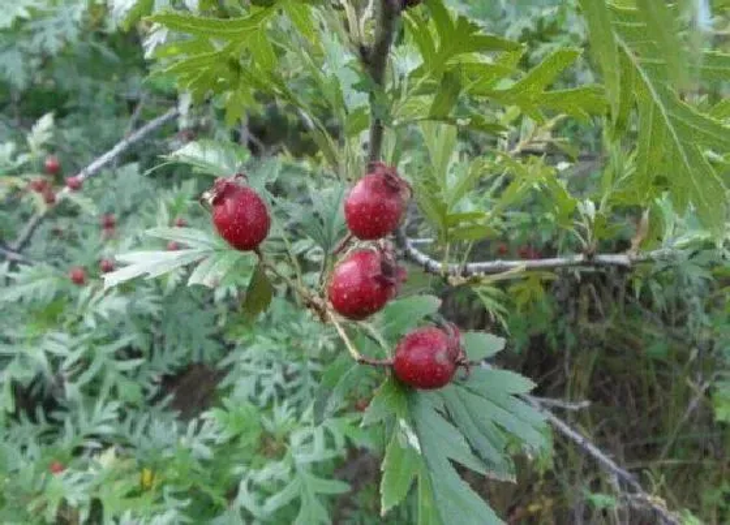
### what length is the cluster of red berries
Report lengths in millimeters.
62

### What would you say the width of the hawthorn fruit located at x=377, y=203 is? Report lengths in millimeters.
12

### What's the distance from my viewpoint to the fruit stem located at x=352, y=345? Report lengths in millimeters.
303

